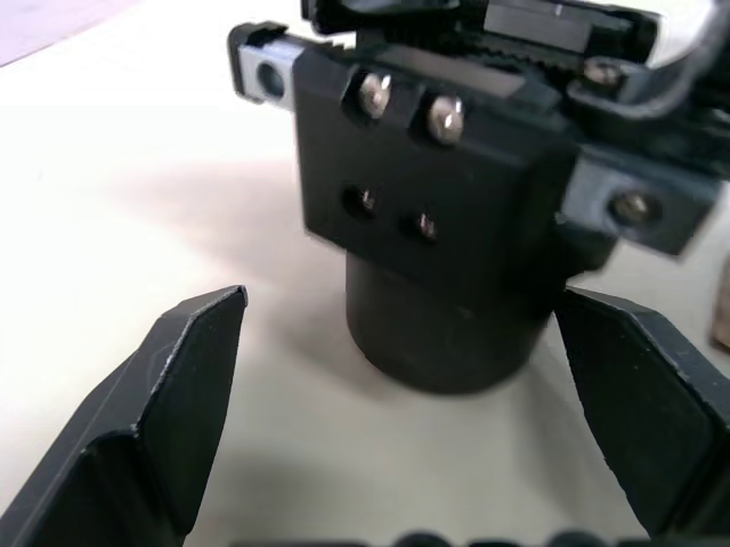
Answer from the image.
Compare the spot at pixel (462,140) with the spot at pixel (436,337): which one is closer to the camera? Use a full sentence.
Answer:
In this photo, of the spot at pixel (462,140) and the spot at pixel (436,337), the one closer to the camera is the spot at pixel (462,140).
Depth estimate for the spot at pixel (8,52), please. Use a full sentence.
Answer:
Along the camera's viewing axis, the spot at pixel (8,52) is 21.3 centimeters out.
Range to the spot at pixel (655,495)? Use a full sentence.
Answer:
The z-distance from the camera to the spot at pixel (655,495) is 6.7 centimeters.
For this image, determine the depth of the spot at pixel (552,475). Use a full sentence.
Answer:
The distance from the camera to the spot at pixel (552,475) is 8.7 centimeters.
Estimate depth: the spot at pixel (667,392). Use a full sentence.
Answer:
The distance between the lens and the spot at pixel (667,392) is 6.3 centimeters.
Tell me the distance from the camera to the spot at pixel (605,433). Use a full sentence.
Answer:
The distance from the camera to the spot at pixel (605,433) comes out to 7.8 centimeters.
